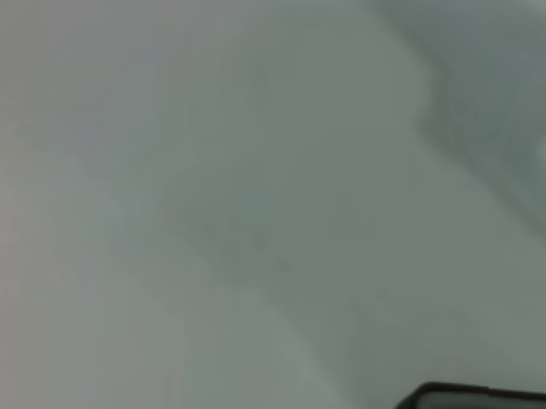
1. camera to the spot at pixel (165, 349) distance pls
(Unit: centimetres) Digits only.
24.4
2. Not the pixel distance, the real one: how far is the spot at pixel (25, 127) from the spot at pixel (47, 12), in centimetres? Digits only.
3.6
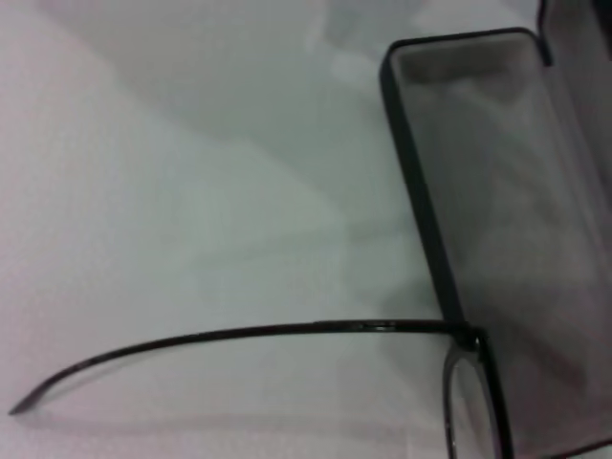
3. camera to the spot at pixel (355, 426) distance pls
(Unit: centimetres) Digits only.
20.2
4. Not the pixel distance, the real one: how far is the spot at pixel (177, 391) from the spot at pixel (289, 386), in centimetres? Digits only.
3.8
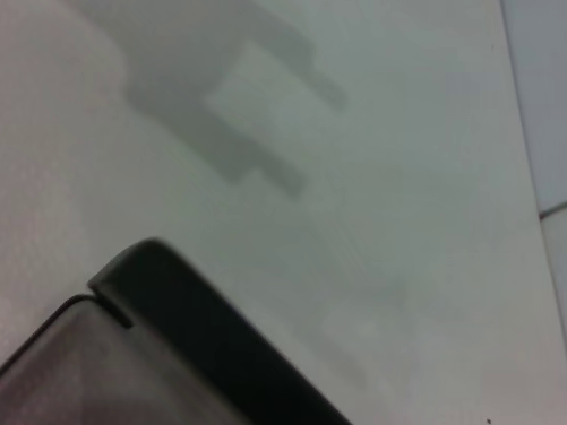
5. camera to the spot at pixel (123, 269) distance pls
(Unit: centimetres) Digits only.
24.3
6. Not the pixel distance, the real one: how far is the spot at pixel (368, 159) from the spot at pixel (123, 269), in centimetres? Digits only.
14.5
